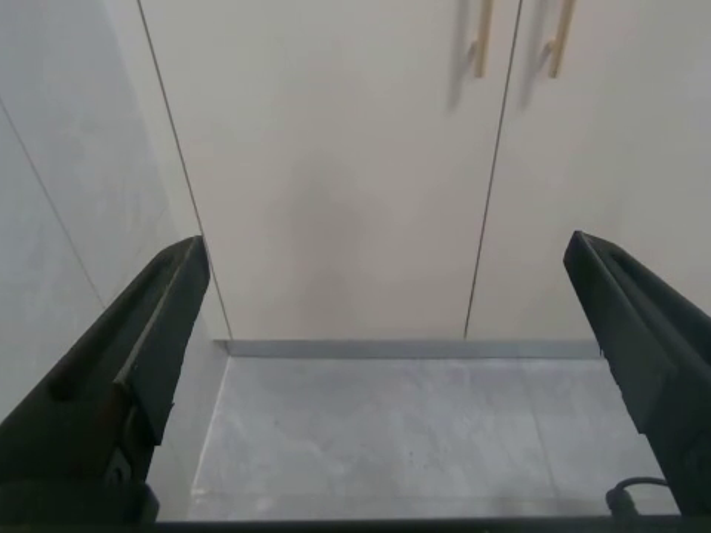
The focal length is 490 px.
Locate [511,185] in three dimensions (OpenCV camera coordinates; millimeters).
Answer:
(202, -104, 629)

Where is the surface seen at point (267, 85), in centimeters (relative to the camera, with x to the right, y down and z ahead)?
(-10.2, -20.6, 55.0)

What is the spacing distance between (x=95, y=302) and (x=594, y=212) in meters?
0.622

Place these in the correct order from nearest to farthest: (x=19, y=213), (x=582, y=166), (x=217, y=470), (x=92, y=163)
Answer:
(x=19, y=213) → (x=92, y=163) → (x=582, y=166) → (x=217, y=470)

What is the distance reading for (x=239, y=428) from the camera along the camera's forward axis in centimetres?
82.5

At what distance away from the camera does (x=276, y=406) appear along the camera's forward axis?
0.854 m

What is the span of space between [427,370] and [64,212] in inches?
25.94

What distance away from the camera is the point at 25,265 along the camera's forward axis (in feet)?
1.257

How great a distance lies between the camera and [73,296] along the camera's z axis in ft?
1.465

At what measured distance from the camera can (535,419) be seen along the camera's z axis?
0.820m

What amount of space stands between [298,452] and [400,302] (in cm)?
30.1

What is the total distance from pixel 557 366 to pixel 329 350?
429mm

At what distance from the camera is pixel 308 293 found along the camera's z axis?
0.753 m

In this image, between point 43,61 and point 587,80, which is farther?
point 587,80

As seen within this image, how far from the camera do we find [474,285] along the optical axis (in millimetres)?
738

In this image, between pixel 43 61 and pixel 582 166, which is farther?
pixel 582 166

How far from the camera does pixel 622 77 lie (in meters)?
0.543

